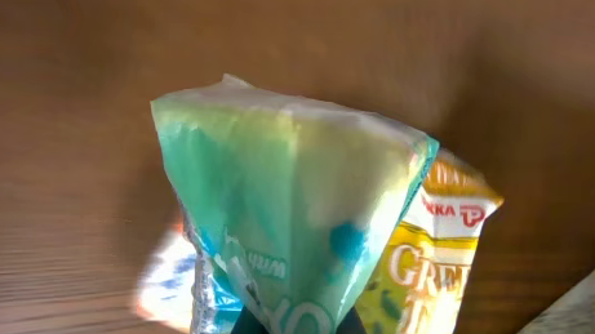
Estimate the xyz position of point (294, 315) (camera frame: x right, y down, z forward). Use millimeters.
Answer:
(0, 26, 72)

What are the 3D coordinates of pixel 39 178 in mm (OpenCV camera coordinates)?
(-121, 5, 198)

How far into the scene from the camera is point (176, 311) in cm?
21.3

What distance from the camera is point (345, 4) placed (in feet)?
0.666

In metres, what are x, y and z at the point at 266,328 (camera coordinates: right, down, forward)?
(-0.005, 0.028, 0.074)

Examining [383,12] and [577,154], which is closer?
[383,12]

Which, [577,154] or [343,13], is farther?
[577,154]

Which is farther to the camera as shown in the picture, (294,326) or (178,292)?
(178,292)

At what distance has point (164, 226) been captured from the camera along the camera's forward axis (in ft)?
0.680

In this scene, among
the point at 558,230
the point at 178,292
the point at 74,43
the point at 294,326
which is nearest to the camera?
the point at 294,326

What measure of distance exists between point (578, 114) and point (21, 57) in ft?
0.923

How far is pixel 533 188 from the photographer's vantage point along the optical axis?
227 mm

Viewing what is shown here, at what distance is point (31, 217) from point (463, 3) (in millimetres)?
236

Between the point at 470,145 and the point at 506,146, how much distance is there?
0.021 metres

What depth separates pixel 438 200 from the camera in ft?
0.584

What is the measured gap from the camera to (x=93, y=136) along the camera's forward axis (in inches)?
7.79

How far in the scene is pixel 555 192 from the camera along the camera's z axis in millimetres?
229

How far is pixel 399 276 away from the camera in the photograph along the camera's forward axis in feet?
0.572

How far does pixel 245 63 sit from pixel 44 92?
0.093m

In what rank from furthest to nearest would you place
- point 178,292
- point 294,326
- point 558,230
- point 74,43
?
point 558,230
point 178,292
point 74,43
point 294,326

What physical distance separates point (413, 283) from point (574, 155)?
12.9 cm

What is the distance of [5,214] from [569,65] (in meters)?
0.295

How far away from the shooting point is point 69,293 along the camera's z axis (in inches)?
8.12
